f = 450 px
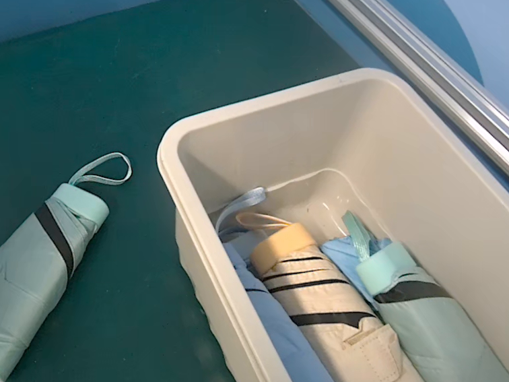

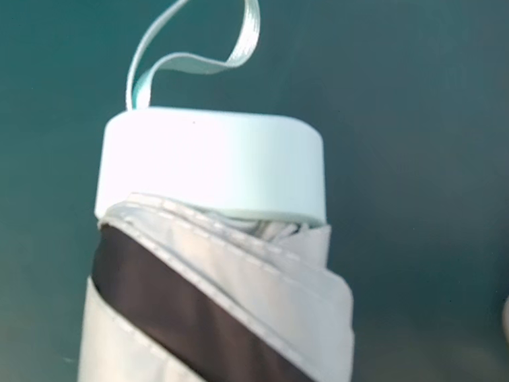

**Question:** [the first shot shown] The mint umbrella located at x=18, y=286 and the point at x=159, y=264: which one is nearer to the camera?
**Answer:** the mint umbrella located at x=18, y=286

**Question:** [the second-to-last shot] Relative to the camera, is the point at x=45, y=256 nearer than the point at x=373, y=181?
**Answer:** yes

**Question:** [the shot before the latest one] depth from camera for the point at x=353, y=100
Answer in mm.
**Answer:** 394 mm

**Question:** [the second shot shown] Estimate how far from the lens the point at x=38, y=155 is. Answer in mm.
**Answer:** 201 mm

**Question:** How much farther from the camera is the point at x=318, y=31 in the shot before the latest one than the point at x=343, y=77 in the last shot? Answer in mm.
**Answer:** 398 mm

